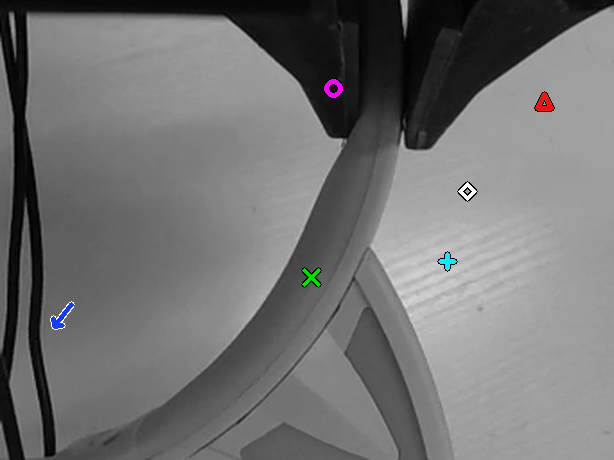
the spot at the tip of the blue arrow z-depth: 28.9 centimeters
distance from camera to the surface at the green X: 13.1 centimeters
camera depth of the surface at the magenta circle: 10.9 centimeters
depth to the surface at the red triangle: 33.8 centimeters
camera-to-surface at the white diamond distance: 32.4 centimeters
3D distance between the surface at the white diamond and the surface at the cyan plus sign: 3.5 centimeters
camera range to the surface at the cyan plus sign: 31.7 centimeters
